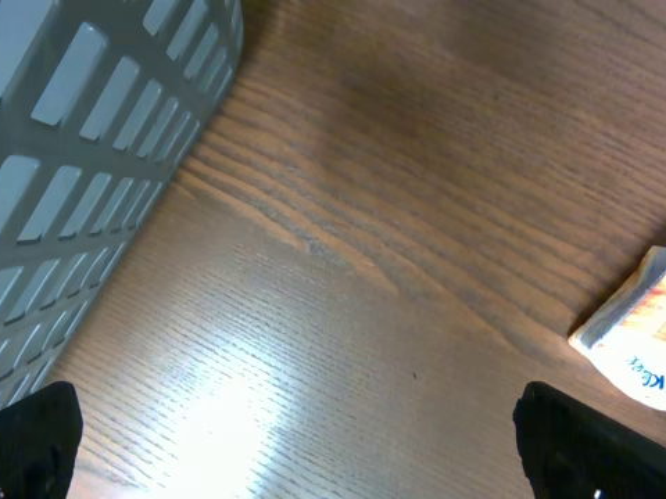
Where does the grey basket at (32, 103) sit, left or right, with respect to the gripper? Left
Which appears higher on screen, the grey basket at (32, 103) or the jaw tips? The grey basket at (32, 103)
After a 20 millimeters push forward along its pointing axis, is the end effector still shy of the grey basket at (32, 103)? Yes
